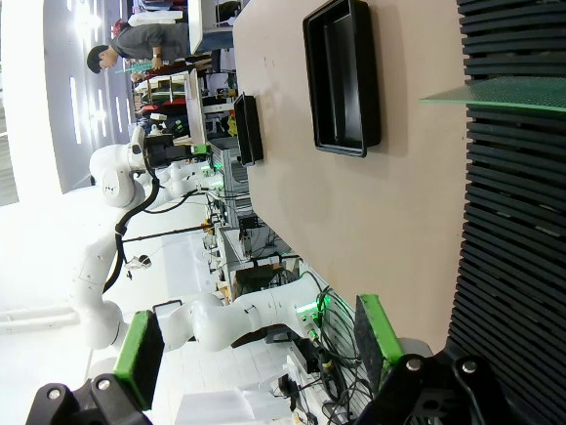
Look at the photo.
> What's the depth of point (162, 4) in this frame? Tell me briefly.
About 4.417 metres.
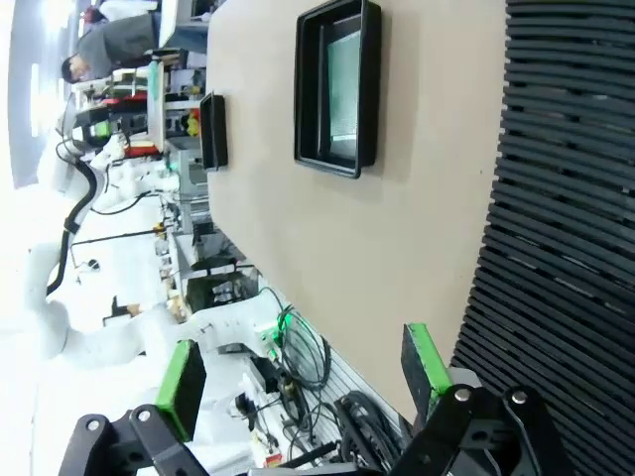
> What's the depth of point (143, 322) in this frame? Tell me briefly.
About 0.894 metres.
